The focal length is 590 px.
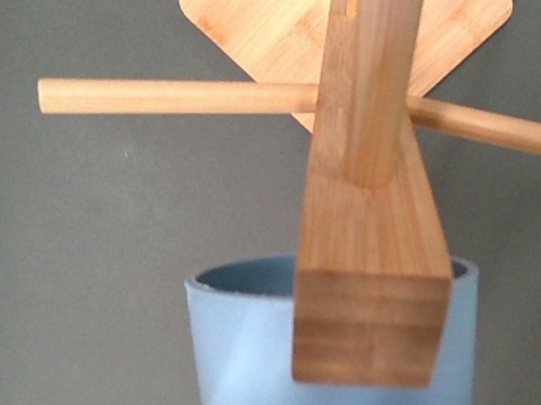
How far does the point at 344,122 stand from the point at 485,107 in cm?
30.6

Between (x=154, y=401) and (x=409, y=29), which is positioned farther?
(x=154, y=401)

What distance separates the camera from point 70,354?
22.53 inches

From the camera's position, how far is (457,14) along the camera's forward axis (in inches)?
14.82

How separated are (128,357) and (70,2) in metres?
0.318

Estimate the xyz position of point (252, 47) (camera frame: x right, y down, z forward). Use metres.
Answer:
(-0.011, -0.103, 0.404)

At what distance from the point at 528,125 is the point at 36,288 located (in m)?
0.467

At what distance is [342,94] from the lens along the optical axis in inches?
6.51

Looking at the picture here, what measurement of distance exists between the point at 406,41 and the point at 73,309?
512mm

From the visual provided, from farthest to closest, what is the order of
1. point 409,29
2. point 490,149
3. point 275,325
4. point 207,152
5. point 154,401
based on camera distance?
point 154,401 > point 207,152 > point 490,149 > point 275,325 > point 409,29

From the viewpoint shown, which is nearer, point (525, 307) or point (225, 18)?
point (225, 18)

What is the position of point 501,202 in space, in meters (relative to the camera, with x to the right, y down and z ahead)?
(0.183, -0.001, 0.446)

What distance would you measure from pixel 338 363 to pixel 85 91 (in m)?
0.122

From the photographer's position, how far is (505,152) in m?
0.427

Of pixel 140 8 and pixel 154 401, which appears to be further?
pixel 154 401

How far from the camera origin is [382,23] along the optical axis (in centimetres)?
8.5

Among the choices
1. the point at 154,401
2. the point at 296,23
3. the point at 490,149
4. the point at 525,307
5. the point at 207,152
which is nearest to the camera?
the point at 296,23

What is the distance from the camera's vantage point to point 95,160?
0.472 m

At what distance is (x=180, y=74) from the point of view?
43.2 centimetres

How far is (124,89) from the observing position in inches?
7.29

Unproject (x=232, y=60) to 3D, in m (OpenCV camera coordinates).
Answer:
(-0.025, -0.098, 0.422)

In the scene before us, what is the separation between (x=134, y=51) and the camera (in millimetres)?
429
